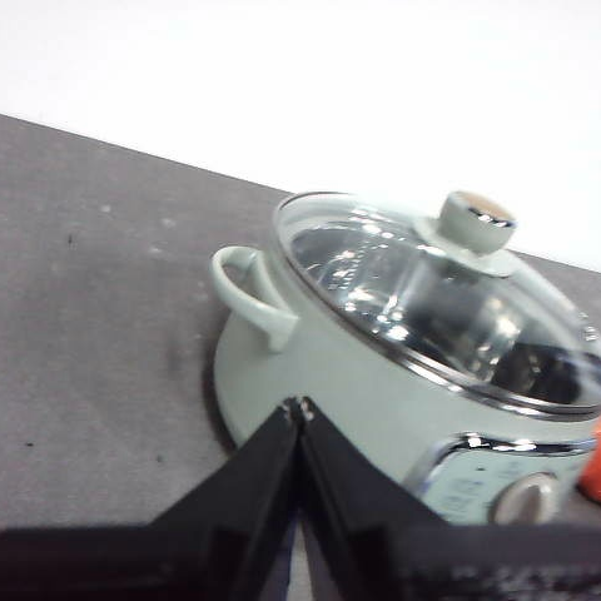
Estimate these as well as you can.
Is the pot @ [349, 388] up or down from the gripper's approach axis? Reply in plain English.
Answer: In the gripper's own frame, pointing straight at the pot @ [349, 388] requires the gripper to move down.
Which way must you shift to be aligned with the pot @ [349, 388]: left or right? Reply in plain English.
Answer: Relative to my fingers, the pot @ [349, 388] is on my right.
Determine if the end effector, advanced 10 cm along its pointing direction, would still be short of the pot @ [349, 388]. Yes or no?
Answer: yes
